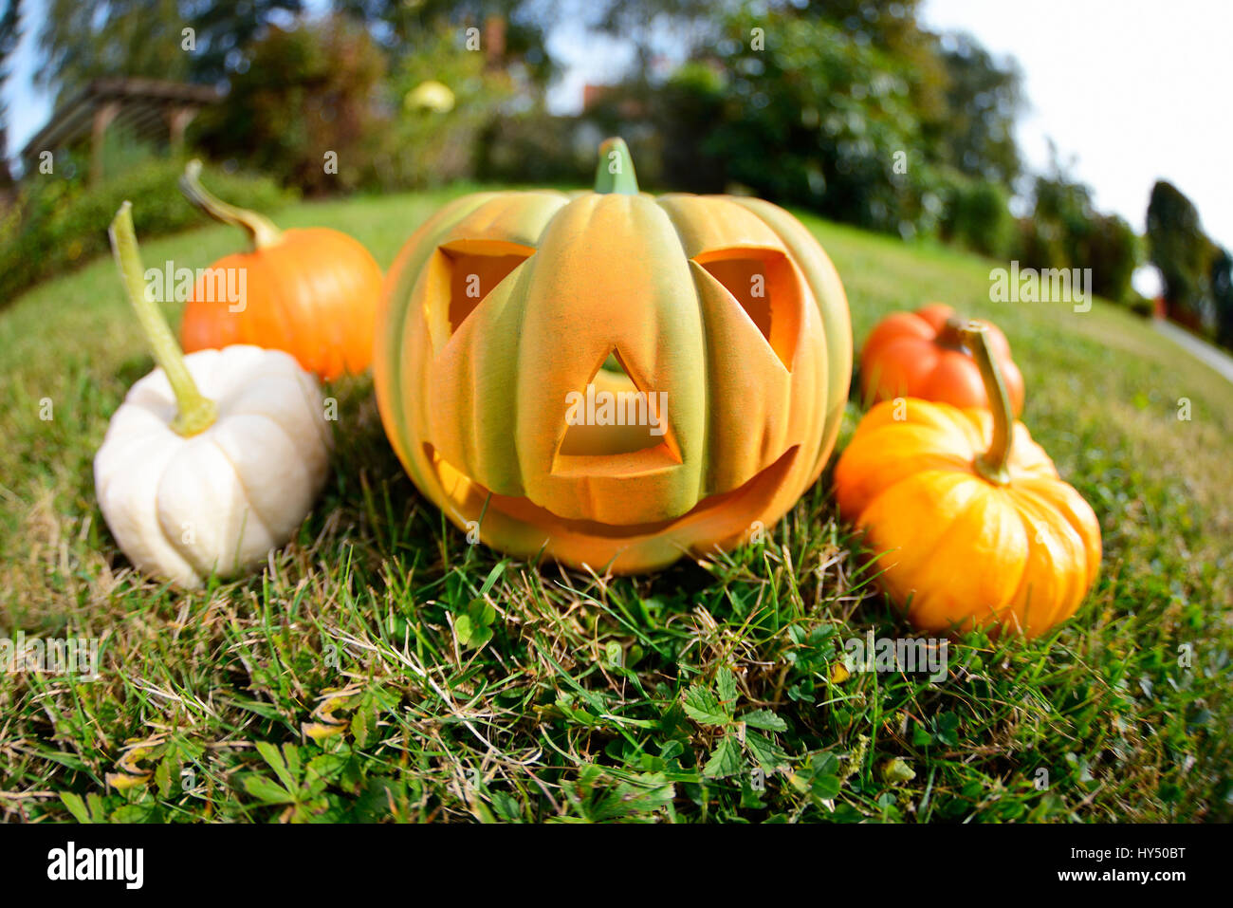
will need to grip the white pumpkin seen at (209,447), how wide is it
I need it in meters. Approx. 0.08 m
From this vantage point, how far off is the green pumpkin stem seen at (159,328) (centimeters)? Approx. 28 cm
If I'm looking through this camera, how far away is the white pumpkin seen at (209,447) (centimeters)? Approx. 26 cm
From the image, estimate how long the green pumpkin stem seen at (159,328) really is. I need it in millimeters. Approx. 77 mm
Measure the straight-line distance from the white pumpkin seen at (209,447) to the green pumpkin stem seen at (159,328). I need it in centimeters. Approx. 5 cm
